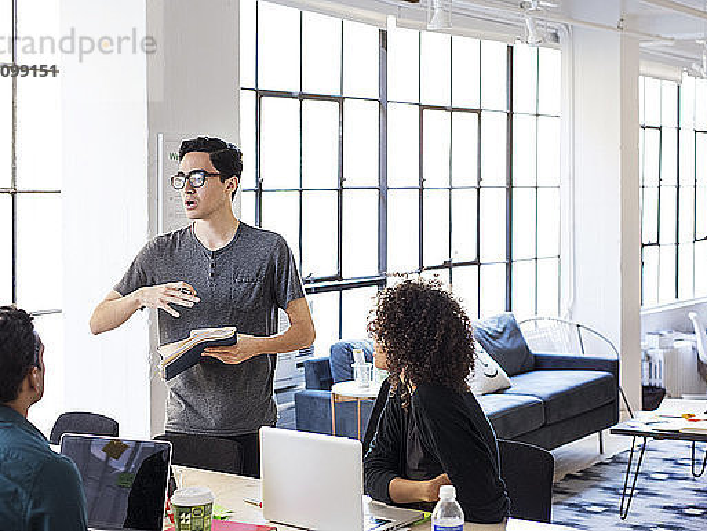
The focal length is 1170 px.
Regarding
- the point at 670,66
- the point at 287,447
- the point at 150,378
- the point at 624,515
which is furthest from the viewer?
the point at 670,66

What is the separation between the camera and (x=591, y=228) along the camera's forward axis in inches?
384

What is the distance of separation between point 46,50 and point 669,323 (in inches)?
317

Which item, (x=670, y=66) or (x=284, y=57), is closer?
(x=284, y=57)

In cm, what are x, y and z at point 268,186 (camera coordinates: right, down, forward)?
(-51, -47, 704)

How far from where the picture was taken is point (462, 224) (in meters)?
9.01

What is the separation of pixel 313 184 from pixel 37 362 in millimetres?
4909

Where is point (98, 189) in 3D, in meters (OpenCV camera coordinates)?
(-1.15, -0.34, 5.32)

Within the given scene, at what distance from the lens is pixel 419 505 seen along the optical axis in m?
3.46

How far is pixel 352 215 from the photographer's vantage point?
775cm

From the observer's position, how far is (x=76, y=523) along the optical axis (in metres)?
2.39

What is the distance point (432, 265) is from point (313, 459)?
5.57 meters

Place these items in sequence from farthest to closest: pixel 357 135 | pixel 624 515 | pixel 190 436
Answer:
1. pixel 357 135
2. pixel 624 515
3. pixel 190 436

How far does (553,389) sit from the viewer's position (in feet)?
25.7

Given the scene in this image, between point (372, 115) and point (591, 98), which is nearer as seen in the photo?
point (372, 115)

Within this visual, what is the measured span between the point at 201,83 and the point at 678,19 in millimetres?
6357

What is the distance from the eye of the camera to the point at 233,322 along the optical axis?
4.06m

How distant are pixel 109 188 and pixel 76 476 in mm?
3030

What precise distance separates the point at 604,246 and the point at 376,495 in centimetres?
660

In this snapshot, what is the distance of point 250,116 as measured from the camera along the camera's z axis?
6.87 meters

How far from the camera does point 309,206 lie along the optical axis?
24.1ft

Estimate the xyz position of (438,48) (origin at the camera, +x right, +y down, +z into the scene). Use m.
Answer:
(0.63, -1.59, 8.64)

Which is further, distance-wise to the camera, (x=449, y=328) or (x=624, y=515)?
(x=624, y=515)
